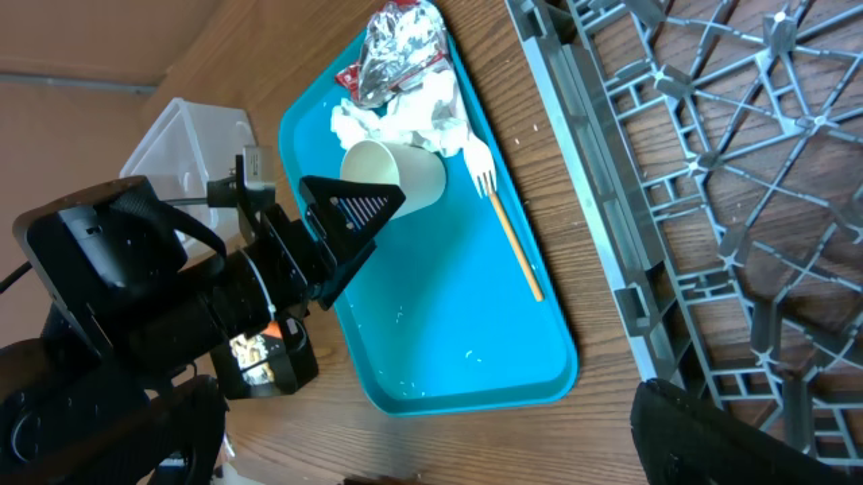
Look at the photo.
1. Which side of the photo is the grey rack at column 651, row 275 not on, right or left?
left
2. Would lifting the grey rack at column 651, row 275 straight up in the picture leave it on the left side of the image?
no
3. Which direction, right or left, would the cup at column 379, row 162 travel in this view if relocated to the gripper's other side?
right
